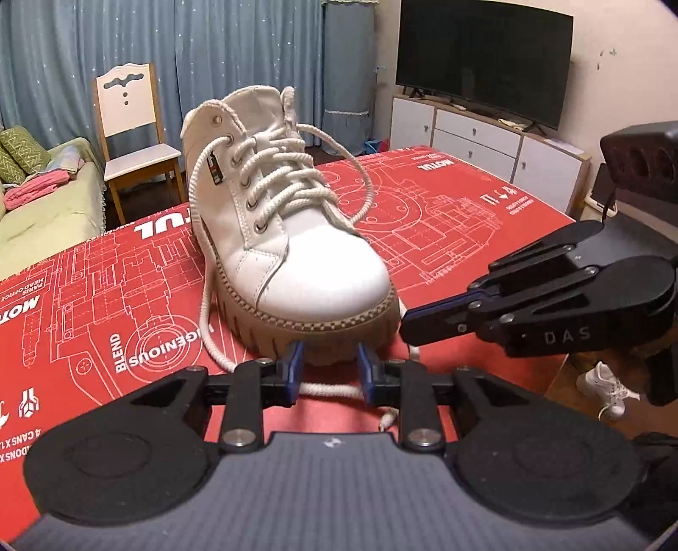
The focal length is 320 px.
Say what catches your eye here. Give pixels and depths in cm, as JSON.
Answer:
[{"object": "white high-top shoe", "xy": [305, 254], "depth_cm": 18.4}, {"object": "white chair", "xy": [127, 140], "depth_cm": 179.5}, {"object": "white cabinet", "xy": [487, 132], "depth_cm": 159.5}]

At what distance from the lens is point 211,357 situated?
193 mm

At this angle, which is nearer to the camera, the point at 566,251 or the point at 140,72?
the point at 566,251

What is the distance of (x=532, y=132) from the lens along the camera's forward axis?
146.2 cm

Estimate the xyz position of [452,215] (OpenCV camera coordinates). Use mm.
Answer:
(144, -65, 357)

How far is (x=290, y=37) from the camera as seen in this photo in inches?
81.56

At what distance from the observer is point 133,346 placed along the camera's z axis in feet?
0.63

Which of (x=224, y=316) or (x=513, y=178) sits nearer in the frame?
(x=224, y=316)

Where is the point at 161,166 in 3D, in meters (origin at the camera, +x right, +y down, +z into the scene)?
(-0.860, -0.521, 1.359)

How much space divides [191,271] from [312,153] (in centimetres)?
257.2

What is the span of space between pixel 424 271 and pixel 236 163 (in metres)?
0.18

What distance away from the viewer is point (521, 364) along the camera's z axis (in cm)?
19.5

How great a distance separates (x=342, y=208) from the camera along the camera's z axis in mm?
356

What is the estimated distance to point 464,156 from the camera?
1.81 meters

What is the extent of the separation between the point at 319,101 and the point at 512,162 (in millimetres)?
1718

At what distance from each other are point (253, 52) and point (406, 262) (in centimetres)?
251.2

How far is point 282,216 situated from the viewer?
0.20 meters

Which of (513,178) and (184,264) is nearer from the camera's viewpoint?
(184,264)
